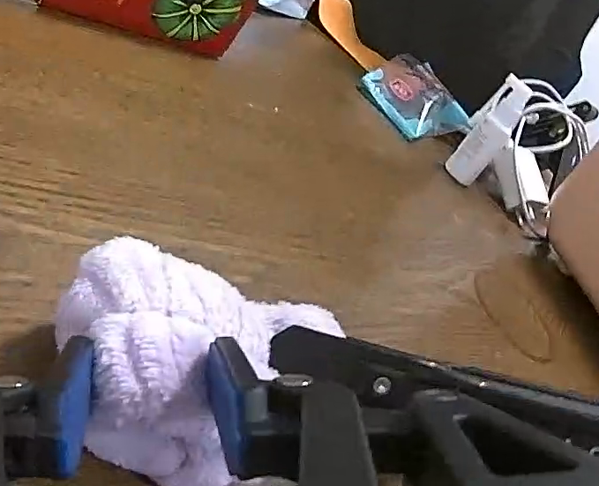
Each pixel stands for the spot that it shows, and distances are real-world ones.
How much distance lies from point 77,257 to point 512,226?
408mm

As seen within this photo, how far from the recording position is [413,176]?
467mm

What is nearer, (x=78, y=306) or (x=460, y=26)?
(x=78, y=306)

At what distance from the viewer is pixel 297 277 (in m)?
0.285

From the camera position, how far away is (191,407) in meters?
0.147

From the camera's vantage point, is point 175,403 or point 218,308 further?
point 218,308

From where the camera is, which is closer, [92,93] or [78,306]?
[78,306]

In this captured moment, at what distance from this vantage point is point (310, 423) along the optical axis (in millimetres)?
95

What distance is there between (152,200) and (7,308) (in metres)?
0.093

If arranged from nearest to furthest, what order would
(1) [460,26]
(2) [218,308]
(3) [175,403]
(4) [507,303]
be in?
(3) [175,403], (2) [218,308], (4) [507,303], (1) [460,26]

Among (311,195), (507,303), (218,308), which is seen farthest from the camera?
(507,303)

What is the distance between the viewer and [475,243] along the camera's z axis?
0.447 m

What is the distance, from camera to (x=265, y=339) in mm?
174

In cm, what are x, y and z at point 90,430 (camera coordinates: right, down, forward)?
(-4.8, 4.5, 14.6)

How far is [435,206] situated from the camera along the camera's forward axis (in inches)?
17.82

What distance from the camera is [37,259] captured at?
0.656 feet

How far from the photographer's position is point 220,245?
267 mm

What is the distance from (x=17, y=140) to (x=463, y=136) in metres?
0.457

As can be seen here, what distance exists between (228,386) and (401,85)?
46.3 centimetres

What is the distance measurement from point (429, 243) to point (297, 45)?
23.4 centimetres

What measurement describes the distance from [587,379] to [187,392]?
34.3cm

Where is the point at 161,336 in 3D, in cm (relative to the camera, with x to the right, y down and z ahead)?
(-3.1, 2.2, 14.8)

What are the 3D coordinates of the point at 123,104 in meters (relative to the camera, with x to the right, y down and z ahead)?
(-0.082, -0.066, 0.301)
